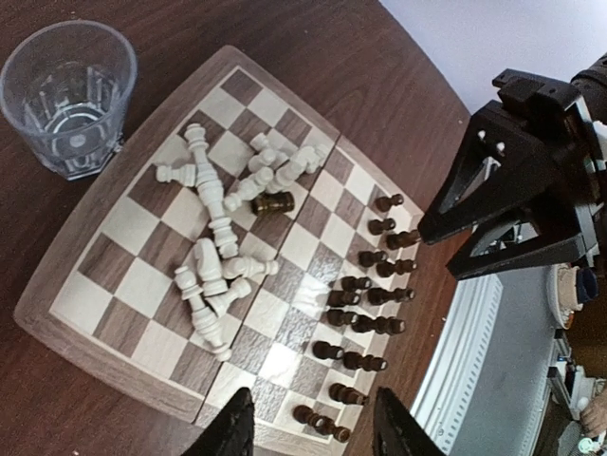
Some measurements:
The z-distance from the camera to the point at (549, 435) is 63.2cm.
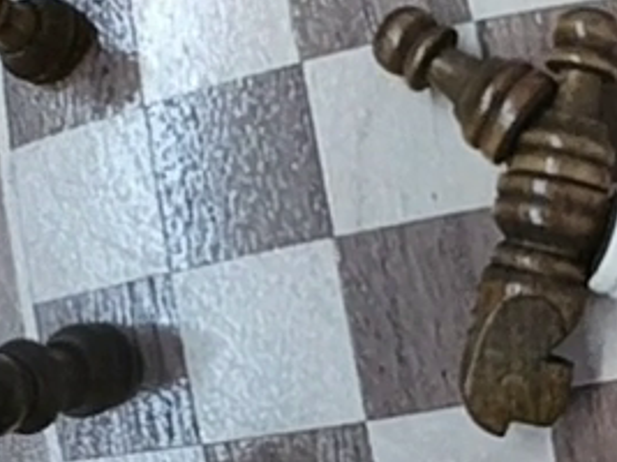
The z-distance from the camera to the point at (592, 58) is 10.6cm.
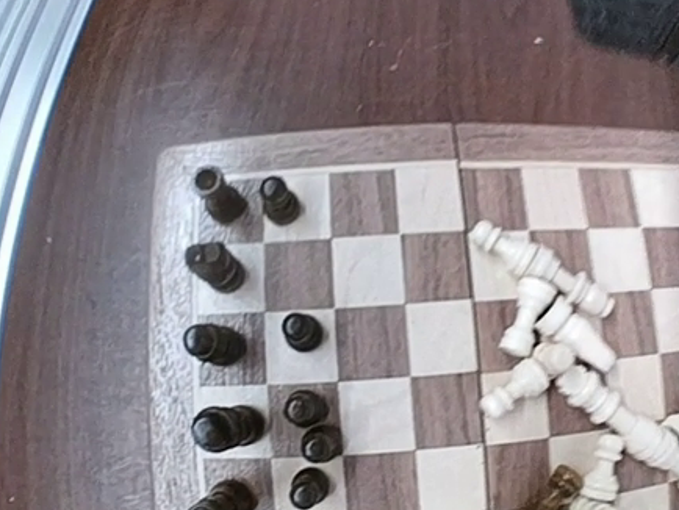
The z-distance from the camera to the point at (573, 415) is 20.5cm.
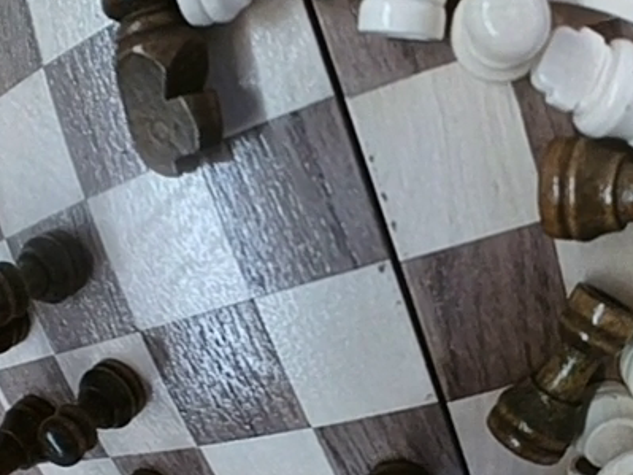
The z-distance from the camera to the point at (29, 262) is 10.2cm.
